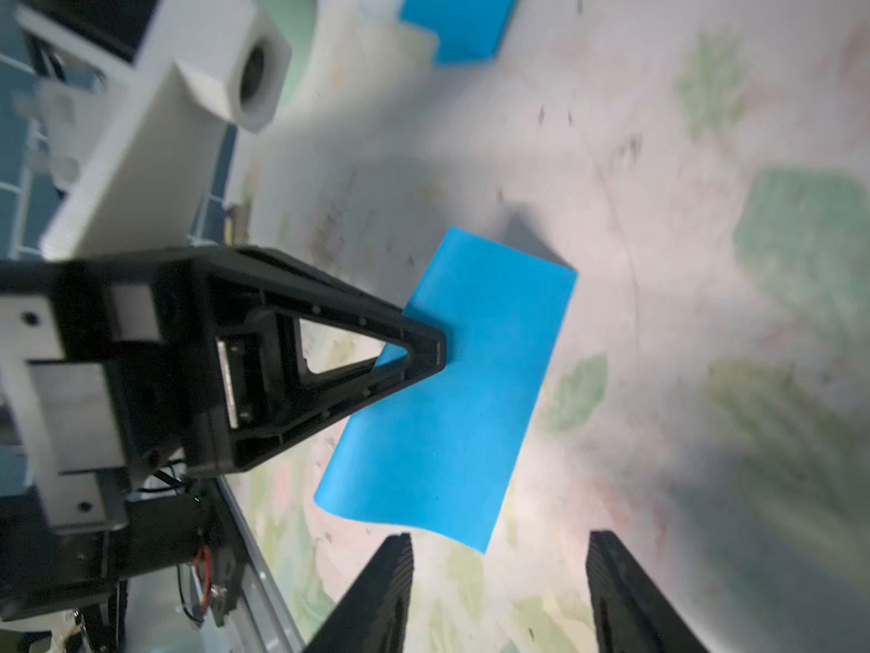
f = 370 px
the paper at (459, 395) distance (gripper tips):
5.8 centimetres
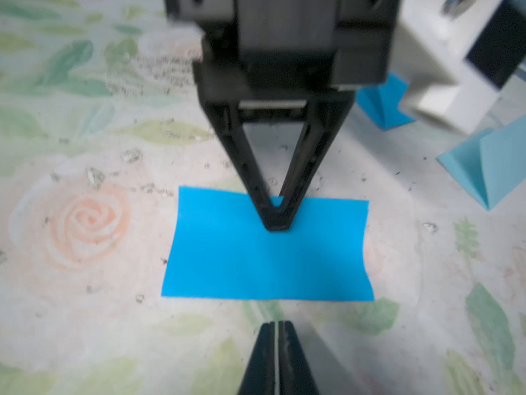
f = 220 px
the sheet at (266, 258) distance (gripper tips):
4.2 centimetres
